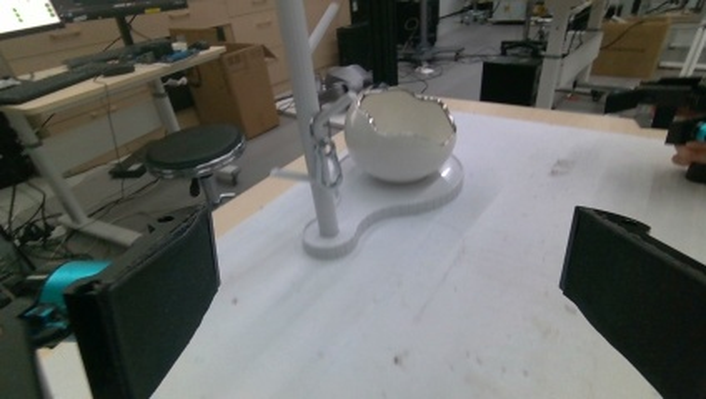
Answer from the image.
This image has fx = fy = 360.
whats closer to the camera the spot at pixel (x=210, y=150) or the spot at pixel (x=467, y=143)
Answer in a sentence. It's the spot at pixel (x=467, y=143).
Measure how far the spot at pixel (x=223, y=27) and the spot at pixel (x=117, y=105) are from each other. Tell me briefly. Around 1184 millimeters.
How far is the spot at pixel (x=117, y=105) from where the picture was taken? Tell me briefly. 1731 millimeters or so.
What's the distance to the spot at pixel (x=72, y=103) from the camera position? Answer in a sentence. That's 1099 millimeters.
Seen from the camera, which is farther off, the spot at pixel (x=162, y=364) or the spot at pixel (x=465, y=108)? Answer in a sentence. I'd go with the spot at pixel (x=465, y=108).
The spot at pixel (x=162, y=364) and the spot at pixel (x=210, y=150): distance? Tell me briefly. Around 1114 millimeters, point to point.
Please tell me the depth of the spot at pixel (x=223, y=27) as seen from the camera. Tell me briefly. Around 2590 millimeters.
how far is it the spot at pixel (x=467, y=143) to the spot at pixel (x=72, y=103)
Tell me briefly. About 1188 millimeters.
